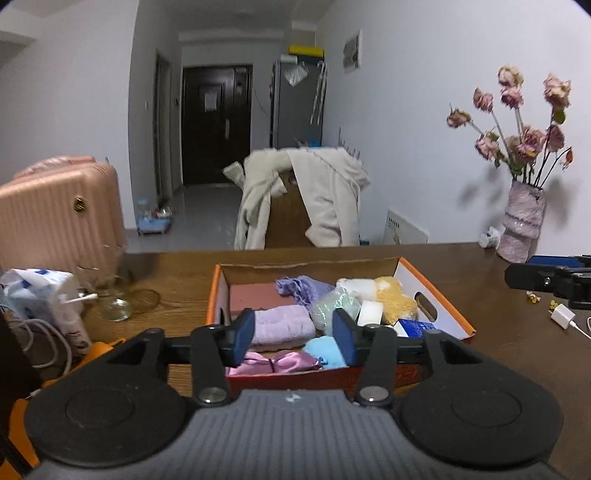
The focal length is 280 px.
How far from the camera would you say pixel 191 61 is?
361.3 centimetres

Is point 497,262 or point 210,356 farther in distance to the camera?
point 497,262

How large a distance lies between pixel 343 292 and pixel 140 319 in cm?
32.8

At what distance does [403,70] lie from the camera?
1.255 metres

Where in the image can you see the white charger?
(563, 318)

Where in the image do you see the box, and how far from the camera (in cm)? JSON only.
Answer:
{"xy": [436, 295], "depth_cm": 38.2}

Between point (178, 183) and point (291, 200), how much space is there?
3861mm

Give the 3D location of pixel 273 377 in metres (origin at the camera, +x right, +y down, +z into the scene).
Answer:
(-0.020, 0.125, 0.244)

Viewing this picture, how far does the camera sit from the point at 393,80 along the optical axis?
4.518 feet

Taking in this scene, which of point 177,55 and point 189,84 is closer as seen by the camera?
point 177,55

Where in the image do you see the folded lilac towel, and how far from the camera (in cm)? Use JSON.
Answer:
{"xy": [281, 325], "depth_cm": 35.6}

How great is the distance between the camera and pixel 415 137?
1281 millimetres

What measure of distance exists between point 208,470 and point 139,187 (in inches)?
123.17

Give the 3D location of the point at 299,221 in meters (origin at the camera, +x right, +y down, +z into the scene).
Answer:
(0.020, -0.109, 1.182)

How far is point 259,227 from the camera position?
1.139 m

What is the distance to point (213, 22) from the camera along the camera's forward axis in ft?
9.600

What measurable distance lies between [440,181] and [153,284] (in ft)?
3.956

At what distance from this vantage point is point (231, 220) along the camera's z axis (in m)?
3.093

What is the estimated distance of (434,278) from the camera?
1.839 ft

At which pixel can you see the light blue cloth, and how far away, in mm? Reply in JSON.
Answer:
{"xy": [321, 351], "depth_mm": 310}

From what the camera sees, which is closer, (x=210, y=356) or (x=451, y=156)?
(x=210, y=356)
